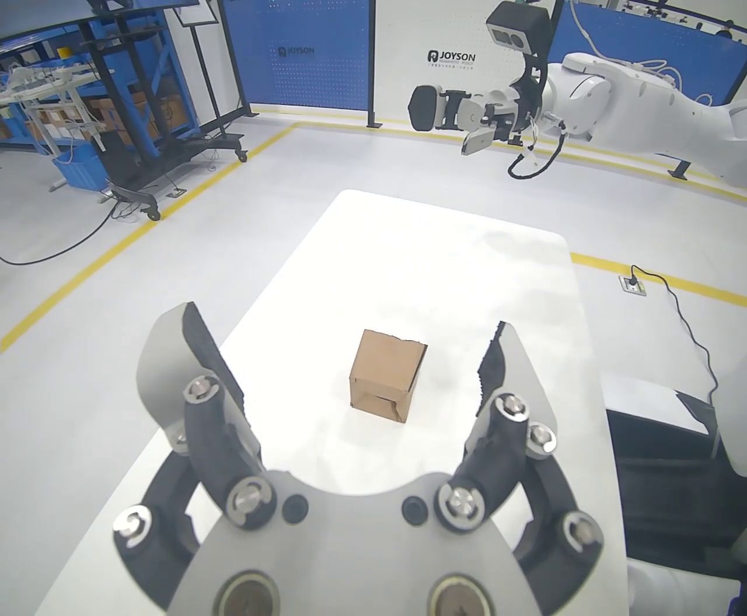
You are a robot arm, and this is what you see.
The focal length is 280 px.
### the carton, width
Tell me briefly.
Maybe 7.5 cm.

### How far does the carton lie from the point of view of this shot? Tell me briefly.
Roughly 32.9 cm.

